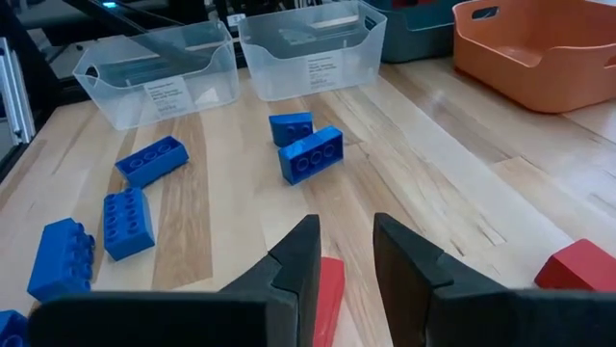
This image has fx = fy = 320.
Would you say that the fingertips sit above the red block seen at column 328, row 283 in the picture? yes
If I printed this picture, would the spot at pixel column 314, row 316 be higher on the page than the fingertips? no
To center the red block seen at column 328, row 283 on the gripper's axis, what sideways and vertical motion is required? left: 2 millimetres, then down: 72 millimetres
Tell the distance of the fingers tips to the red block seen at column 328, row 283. 93 millimetres
